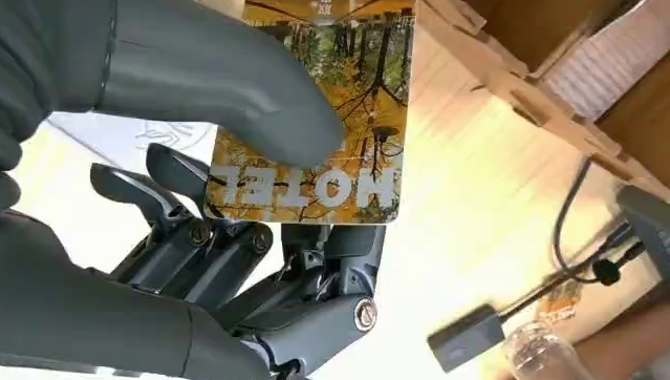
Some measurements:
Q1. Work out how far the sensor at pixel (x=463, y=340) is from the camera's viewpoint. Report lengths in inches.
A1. 16.5

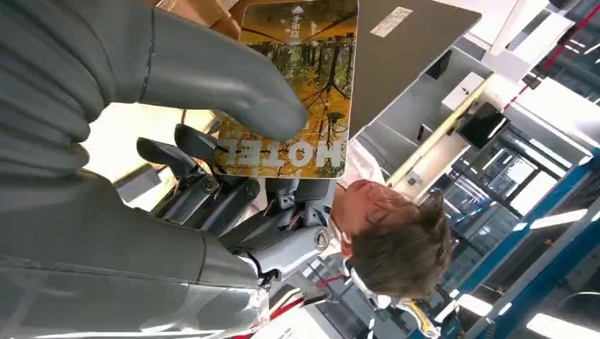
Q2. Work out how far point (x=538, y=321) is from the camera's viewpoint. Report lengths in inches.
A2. 109.9

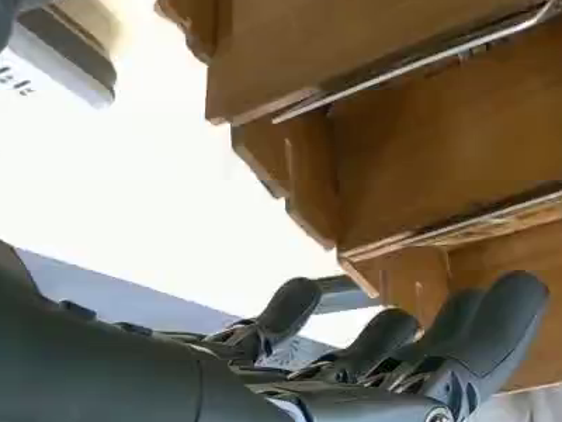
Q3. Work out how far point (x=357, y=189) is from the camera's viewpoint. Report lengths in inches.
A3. 7.7

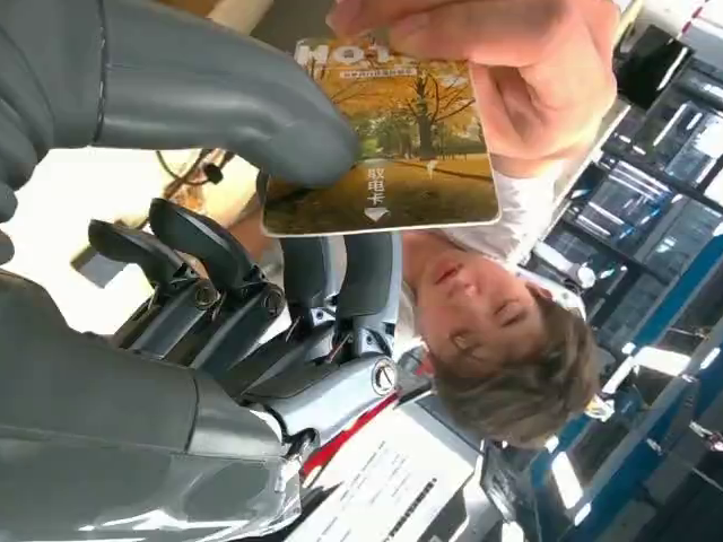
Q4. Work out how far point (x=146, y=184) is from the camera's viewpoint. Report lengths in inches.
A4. 20.5

